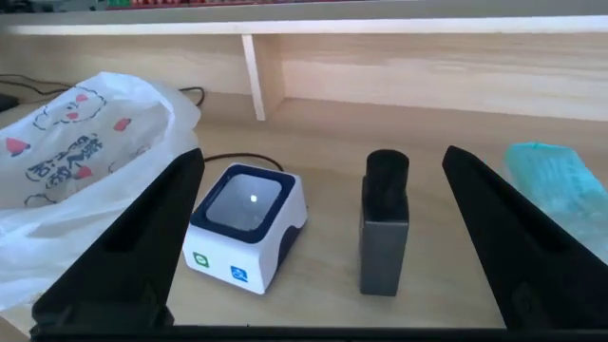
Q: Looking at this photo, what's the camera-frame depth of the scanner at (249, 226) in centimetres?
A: About 26.5 cm from the camera.
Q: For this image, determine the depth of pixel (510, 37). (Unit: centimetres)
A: About 40.9 cm from the camera.
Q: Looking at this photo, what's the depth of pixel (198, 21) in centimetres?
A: It's 52.3 cm away.
